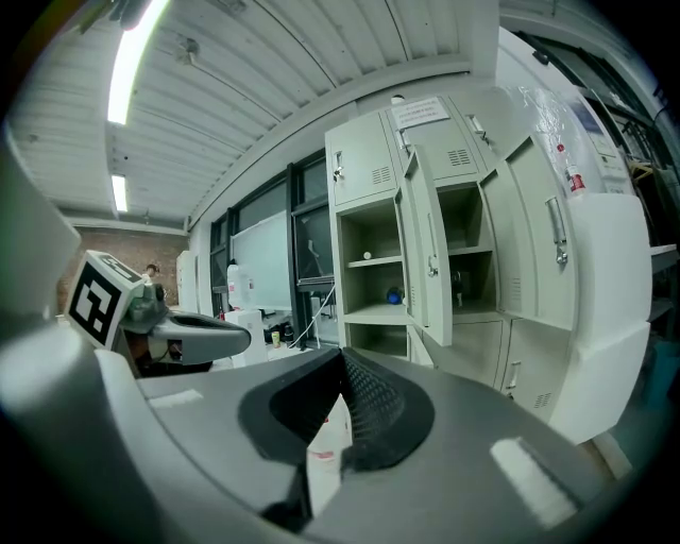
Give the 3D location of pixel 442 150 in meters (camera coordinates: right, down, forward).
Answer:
(0.351, -0.425, 0.439)

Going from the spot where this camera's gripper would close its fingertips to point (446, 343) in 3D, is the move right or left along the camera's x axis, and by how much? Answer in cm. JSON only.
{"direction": "right", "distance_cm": 20.0}

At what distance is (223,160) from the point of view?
1763 millimetres

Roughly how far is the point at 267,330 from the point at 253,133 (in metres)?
2.490

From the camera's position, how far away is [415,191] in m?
0.367

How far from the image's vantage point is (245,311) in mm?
1425

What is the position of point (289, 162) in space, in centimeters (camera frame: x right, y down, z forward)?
(-68.7, -138.3, 177.9)

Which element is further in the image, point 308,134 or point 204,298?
point 204,298

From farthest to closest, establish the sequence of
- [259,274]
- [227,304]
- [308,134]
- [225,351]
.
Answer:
[227,304] → [259,274] → [308,134] → [225,351]

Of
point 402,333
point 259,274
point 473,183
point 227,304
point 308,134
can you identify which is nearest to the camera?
point 473,183

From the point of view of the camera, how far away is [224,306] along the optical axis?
2745 millimetres

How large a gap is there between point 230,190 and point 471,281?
3.213 metres

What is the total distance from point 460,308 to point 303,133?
2.015 meters

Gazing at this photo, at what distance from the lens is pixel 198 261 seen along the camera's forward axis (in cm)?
277.9

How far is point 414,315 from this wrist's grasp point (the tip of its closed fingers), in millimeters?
425

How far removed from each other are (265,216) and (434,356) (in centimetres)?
253.0

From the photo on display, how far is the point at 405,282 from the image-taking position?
1.678ft

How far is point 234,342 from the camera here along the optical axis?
0.471ft

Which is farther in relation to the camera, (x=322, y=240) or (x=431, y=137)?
(x=322, y=240)

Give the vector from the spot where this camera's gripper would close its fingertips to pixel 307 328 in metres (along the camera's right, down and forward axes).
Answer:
(-0.381, 0.588, 1.565)

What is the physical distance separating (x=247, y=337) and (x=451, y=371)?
59.8 cm

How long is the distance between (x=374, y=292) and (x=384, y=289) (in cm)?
6.3

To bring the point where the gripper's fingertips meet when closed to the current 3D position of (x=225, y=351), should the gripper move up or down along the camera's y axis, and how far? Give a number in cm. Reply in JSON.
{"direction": "down", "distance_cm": 3.2}

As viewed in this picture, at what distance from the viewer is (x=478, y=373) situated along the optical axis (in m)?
0.378

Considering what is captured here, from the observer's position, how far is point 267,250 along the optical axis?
206.3cm

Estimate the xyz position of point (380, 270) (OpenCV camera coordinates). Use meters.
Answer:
(0.226, 0.002, 0.953)

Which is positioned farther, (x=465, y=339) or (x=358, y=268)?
(x=358, y=268)
